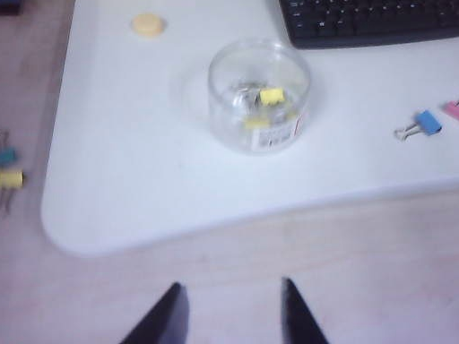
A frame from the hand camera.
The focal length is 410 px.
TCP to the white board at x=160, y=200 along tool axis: 222 mm
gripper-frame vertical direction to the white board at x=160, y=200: Down
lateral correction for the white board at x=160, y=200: Left
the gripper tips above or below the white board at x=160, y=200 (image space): Below
